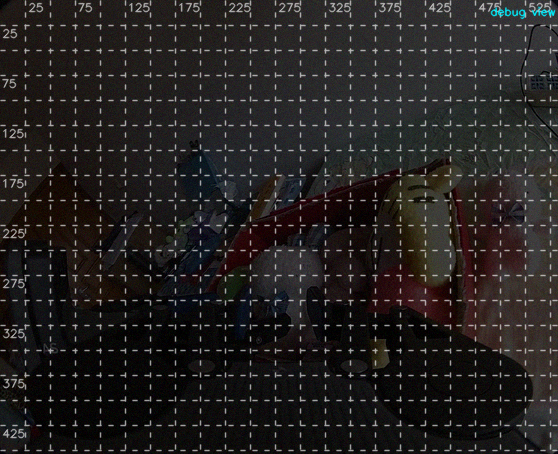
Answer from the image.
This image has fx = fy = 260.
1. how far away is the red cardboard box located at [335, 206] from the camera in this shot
30.0 centimetres.
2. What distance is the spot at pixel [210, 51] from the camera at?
Depth: 62.4 centimetres.
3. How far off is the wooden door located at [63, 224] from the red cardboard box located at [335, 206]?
Roughly 267.6 centimetres in a straight line.
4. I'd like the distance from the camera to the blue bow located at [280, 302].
23.4 centimetres from the camera.
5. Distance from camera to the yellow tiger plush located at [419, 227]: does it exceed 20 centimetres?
no
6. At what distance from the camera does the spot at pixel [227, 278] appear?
It's about 30.4 centimetres away.
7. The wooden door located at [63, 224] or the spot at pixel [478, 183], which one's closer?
The spot at pixel [478, 183], it seems.
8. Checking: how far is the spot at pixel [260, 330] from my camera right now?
Somewhere near 16.5 centimetres.
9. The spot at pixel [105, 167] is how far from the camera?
About 146.1 centimetres from the camera.
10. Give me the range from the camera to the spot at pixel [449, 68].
41.8 centimetres or so.
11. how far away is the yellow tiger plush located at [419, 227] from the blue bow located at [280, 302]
Approximately 14.1 centimetres.
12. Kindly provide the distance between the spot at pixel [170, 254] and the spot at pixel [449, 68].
Around 117.1 centimetres, point to point.
